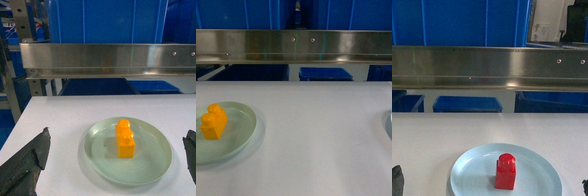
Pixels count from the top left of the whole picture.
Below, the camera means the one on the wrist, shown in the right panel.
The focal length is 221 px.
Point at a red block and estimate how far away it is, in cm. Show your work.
Location: (506, 173)
Edges: (504, 189), (507, 153)
Size in the image = sqrt((507 - 504)**2 + (189 - 153)**2) = 36 px
True size ~ 6.0 cm
Depth = focal length * true size / size in the image = 221 * 6.0 / 36 = 36.8 cm
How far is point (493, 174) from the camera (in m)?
0.389
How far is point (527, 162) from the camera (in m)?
0.417
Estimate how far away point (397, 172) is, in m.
0.090
